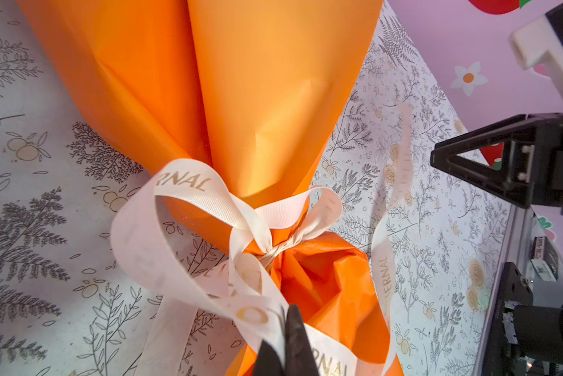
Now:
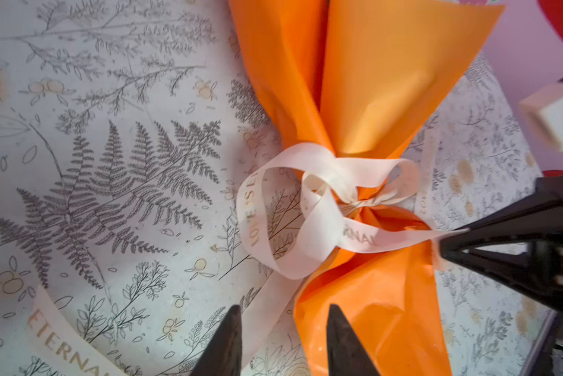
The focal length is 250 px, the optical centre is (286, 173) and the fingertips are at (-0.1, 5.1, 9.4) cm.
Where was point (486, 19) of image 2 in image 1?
[372, 0]
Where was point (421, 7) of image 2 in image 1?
out of view
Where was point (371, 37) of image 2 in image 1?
[242, 42]
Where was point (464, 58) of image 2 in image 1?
[358, 52]
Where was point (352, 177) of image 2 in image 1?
[263, 223]
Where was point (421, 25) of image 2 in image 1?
[300, 20]
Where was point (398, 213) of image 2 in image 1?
[325, 244]
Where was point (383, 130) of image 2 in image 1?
[285, 157]
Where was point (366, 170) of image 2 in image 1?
[277, 213]
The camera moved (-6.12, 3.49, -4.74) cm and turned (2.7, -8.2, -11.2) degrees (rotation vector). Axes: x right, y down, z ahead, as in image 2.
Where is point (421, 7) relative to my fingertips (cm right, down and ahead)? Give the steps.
In image 1: out of view, so can't triangulate
Depth by eye: about 19.3 cm
Right of the camera: about 10.5 cm
Down from the camera: about -12.0 cm
From the fingertips = (right, down, depth) - fingertips = (10.5, -12.0, 19.3) - (-0.1, 5.1, 9.4) = (10.6, -17.1, 9.9) cm
Between the fingers? no
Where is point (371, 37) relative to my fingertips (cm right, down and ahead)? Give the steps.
In image 1: (242, 42)
Lens distortion: small
With the camera's turn undone = (242, 42) rotated by (-2.7, 8.2, 11.2) degrees = (303, 55)
Parallax in x = 303 - 371 = -68 px
Pixels from centre = 303 - 286 = 17 px
Depth = (focal length * move right - pixels from centre * move ahead) / parallax = (250 * (-6.12) - 17 * (-4.74)) / (-68) = (-1530 - (-80.58)) / (-68) = -1449.42 / (-68) = 21.3 cm
Right of the camera: about 7.3 cm
Down from the camera: about -10.8 cm
From the fingertips = (right, down, depth) - fingertips = (7.3, -10.8, 21.3) - (-0.1, 5.1, 9.4) = (7.4, -15.9, 11.9) cm
Between the fingers? no
